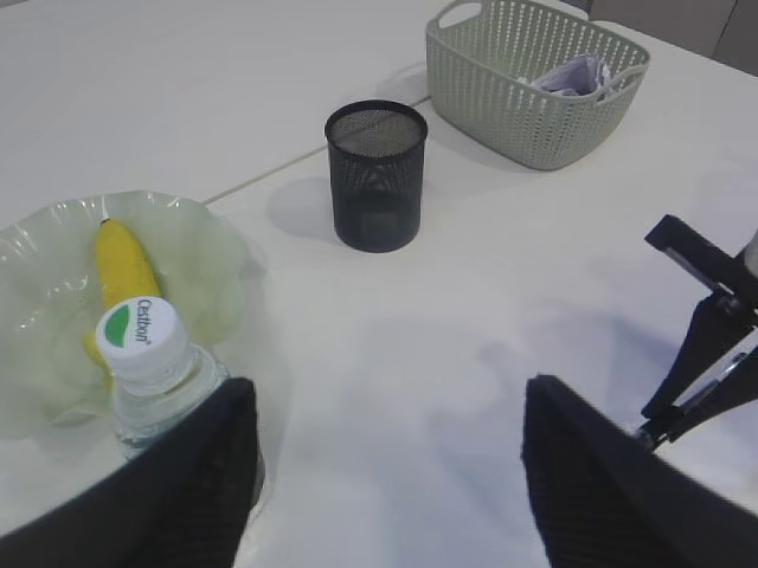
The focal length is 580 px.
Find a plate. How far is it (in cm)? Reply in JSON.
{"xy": [225, 243], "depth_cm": 45.0}
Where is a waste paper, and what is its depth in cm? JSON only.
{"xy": [575, 75], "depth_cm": 60.3}
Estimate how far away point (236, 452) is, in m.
0.10
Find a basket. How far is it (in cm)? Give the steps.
Location: (509, 113)
Endpoints: (426, 26), (618, 124)
Apparent span = √((618 - 426)² + (124 - 26)²) = 216 px
Real span ≈ 22.5 cm
Distance from the camera = focal length × real span / apparent span = 580 × 22.5 / 216 = 60.4 cm
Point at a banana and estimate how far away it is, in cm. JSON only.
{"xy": [122, 266], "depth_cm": 44.2}
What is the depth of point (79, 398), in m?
0.41
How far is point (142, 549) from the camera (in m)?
0.07
